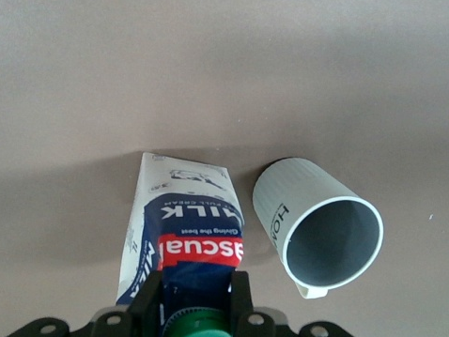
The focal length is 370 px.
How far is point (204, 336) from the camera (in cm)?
13.4
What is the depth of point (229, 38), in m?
0.302
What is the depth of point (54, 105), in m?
0.294
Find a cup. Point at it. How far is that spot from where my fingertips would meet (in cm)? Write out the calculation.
Where the fingertips would meet: at (196, 305), depth: about 16.4 cm
Cup: at (346, 243), depth: about 31.8 cm
Forward = object depth - fingertip depth = 31.8 - 16.4 = 15.4 cm
Right of the fingertips: about 12.2 cm
Down from the fingertips: about 0.4 cm
Total distance = sqrt(forward^2 + right^2 + down^2) = sqrt(15.4^2 + 12.2^2 + 0.4^2) = 19.7 cm
